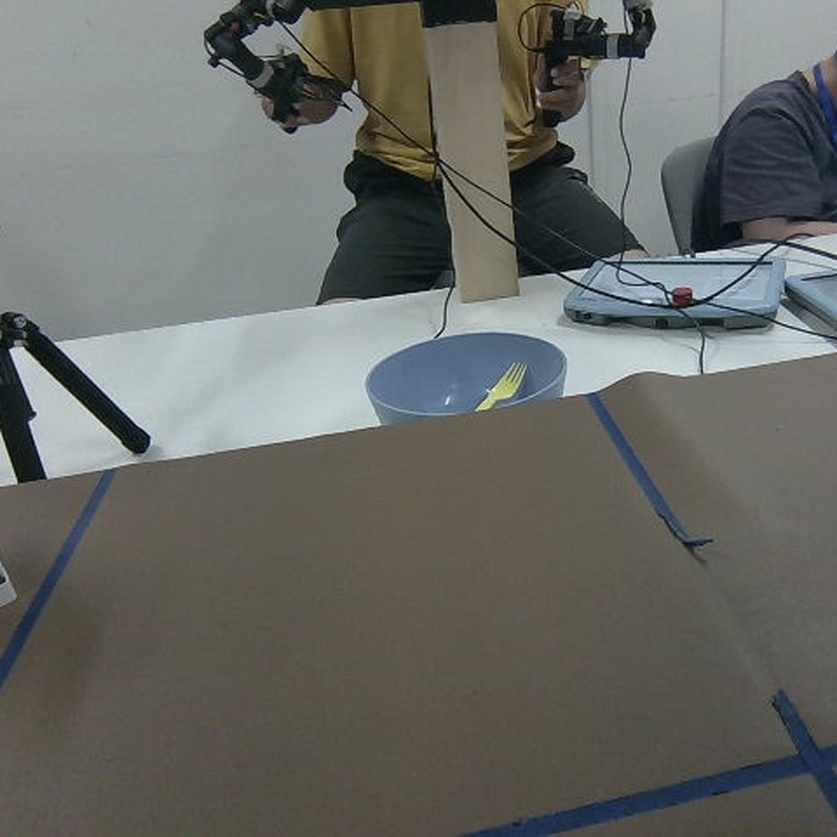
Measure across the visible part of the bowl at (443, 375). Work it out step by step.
Physical span ≈ 19.6 cm
Opposite edges: (366, 388), (564, 357)
Apparent span = √((564 − 366)² + (388 − 357)²) = 200 px
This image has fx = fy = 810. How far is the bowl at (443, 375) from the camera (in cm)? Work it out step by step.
Distance = focal length × physical span / apparent span = 810 × 19.6 / 200 = 79.4 cm
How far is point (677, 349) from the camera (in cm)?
103.0
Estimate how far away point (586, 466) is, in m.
0.600
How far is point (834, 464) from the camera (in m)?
0.576
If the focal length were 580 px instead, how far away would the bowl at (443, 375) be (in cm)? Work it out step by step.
Distance = focal length × physical span / apparent span = 580 × 19.6 / 200 = 56.8 cm
